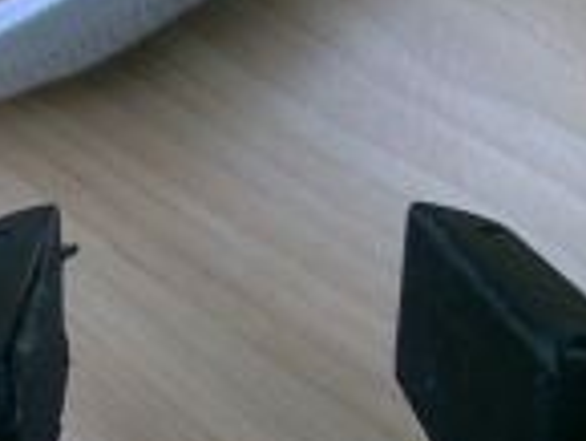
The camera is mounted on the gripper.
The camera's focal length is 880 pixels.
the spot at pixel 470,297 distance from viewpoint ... 3.5 inches
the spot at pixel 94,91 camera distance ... 6.7 inches
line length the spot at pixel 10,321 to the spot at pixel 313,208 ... 4.1 inches
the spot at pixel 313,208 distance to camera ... 6.8 inches
